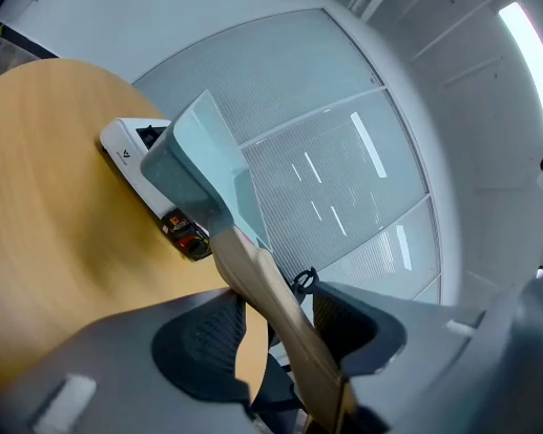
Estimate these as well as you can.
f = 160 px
Q: How far away from the viewer does the handle seen at (x=266, y=290) sit?
A: 8.3 cm
Q: How much distance separates the camera from the surface at (x=336, y=230)?
A: 110.0 cm
Q: For this image, determine the depth of the surface at (x=301, y=125).
A: 99.2 cm
Q: Would you say the surface at (x=204, y=77) lies more than 200 cm from where the camera is? Reply YES or NO.
A: NO
Q: Depth estimate for the surface at (x=413, y=265), please.
A: 117.4 cm
Q: Say whether the surface at (x=327, y=74) is located less than 49 cm from the camera that shot this. Reply YES or NO.
A: NO
